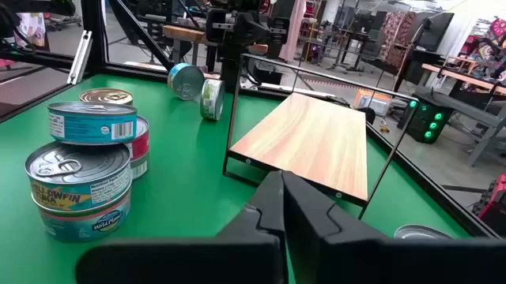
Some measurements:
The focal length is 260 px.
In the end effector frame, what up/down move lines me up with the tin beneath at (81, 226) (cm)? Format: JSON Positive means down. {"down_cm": 10.2}
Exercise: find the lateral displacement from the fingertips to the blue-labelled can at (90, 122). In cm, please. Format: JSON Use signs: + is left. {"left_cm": 15.9}
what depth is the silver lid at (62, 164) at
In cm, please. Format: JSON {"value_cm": 22.5}
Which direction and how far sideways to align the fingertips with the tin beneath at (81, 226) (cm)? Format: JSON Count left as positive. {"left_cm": 17.0}
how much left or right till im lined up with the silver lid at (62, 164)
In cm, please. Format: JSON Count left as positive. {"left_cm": 18.0}
